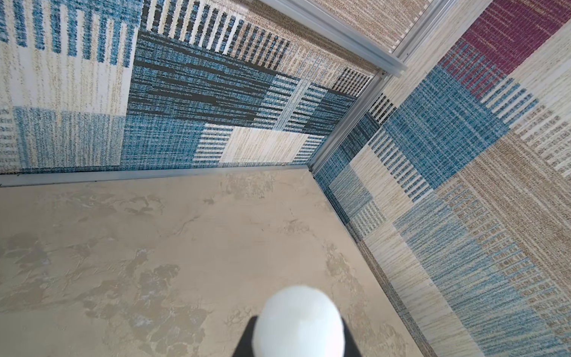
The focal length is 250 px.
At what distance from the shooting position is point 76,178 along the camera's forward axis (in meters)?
0.449

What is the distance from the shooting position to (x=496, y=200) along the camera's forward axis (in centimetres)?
52.3

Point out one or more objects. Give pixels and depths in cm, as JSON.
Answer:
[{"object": "white tube", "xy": [298, 352], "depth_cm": 6.2}]

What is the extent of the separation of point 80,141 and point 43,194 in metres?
0.093

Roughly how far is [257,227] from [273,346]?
51.9cm

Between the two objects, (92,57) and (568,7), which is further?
(568,7)

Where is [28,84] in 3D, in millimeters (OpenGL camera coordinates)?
(-336, 114, -353)

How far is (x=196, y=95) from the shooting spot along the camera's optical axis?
48.8 centimetres

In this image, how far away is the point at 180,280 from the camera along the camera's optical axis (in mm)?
424

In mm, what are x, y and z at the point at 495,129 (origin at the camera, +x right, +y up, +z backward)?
(445, 96, -518)

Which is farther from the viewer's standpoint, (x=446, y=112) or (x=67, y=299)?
(x=446, y=112)

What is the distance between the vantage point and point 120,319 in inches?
14.00

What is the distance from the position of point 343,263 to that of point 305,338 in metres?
0.621

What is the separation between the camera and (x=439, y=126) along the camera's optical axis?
0.599m

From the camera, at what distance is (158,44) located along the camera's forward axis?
393mm

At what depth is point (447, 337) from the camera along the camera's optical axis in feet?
1.986

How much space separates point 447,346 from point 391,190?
1.286 ft

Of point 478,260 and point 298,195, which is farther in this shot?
point 298,195
